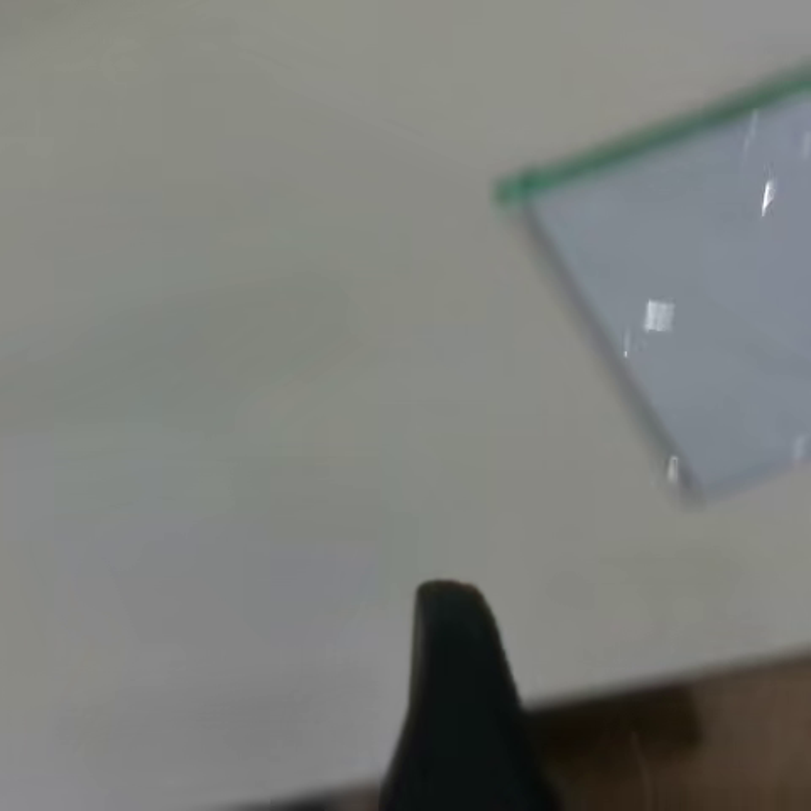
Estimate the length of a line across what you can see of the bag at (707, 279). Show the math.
Real span ≈ 23.7 cm
Edges: (651, 128), (780, 472)
Apparent span = √((780 − 651)² + (472 − 128)²) = 367 px
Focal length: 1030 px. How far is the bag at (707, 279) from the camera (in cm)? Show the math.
Distance = focal length × real span ÷ apparent span = 1030 × 23.7 ÷ 367 = 66.5 cm
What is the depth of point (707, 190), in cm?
66.0
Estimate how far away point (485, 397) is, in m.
0.610
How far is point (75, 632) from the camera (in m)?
0.565
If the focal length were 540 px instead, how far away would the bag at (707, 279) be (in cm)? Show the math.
Distance = focal length × real span ÷ apparent span = 540 × 23.7 ÷ 367 = 34.9 cm
